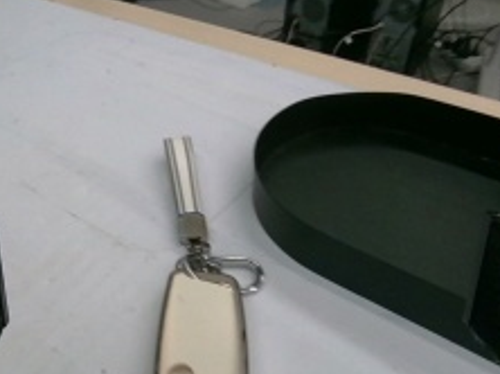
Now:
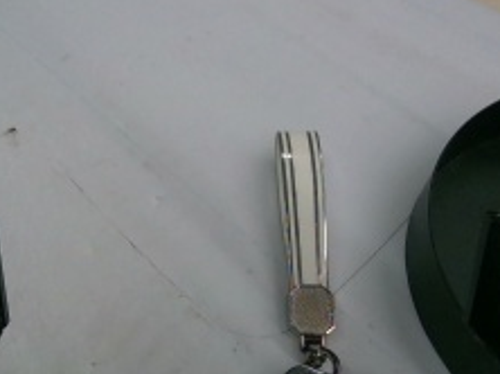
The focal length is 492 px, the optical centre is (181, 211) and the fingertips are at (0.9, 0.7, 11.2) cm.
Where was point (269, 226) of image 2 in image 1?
[163, 193]
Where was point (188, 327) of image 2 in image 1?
[113, 252]
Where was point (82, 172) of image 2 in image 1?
[34, 181]
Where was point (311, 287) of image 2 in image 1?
[191, 213]
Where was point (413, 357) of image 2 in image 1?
[261, 248]
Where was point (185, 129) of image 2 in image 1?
[104, 151]
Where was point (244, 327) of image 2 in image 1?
[151, 247]
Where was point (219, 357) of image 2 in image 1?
[136, 264]
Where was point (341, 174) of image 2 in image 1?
[209, 163]
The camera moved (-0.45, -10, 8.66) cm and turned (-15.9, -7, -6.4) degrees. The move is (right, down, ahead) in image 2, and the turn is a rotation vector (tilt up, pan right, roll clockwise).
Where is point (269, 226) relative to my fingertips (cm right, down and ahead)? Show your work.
In image 1: (163, 193)
Lens distortion: small
Corrected for the turn = (163, 193) rotated by (15.9, 7, 6.4) degrees = (234, 52)
Shift in y = 52 − 226 = -174 px
Pixels from centre = 52 − 211 = -159 px
Depth = (focal length × move down − pixels from centre × move ahead) ÷ shift = (492 × (-10) − (-159) × 8.66) ÷ (-174) = (-4920 − (-1376.94)) ÷ (-174) = -3543.06 ÷ (-174) = 20.4 cm
Right of the camera = (x − centre x) × depth ÷ focal length = (269 − 181) × 20.4 ÷ 492 = 3.6 cm
Down from the camera = (y − centre y) × depth ÷ focal length = (226 − 211) × 20.4 ÷ 492 = 0.6 cm
From the fingertips = (right, down, depth) − fingertips = (3.6, 0.6, 20.4) − (0.9, 0.7, 11.2) = (2.7, -0.1, 9.2) cm
Would the fingertips close on that exact spot? no
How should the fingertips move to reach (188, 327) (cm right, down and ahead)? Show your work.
In image 1: (113, 252)
Lens distortion: small
Corrected for the turn = (113, 252) rotated by (15.9, 7, 6.4) degrees = (177, 110)
Shift in y = 110 − 327 = -217 px
Pixels from centre = 110 − 211 = -101 px
Depth = (focal length × move down − pixels from centre × move ahead) ÷ shift = (492 × (-10) − (-101) × 8.66) ÷ (-217) = (-4920 − (-874.66)) ÷ (-217) = -4045.34 ÷ (-217) = 18.6 cm
Right of the camera = (x − centre x) × depth ÷ focal length = (188 − 181) × 18.6 ÷ 492 = 0.3 cm
Down from the camera = (y − centre y) × depth ÷ focal length = (327 − 211) × 18.6 ÷ 492 = 4.4 cm
From the fingertips = (right, down, depth) − fingertips = (0.3, 4.4, 18.6) − (0.9, 0.7, 11.2) = (-0.6, 3.7, 7.4) cm
Would the fingertips close on that exact spot? no
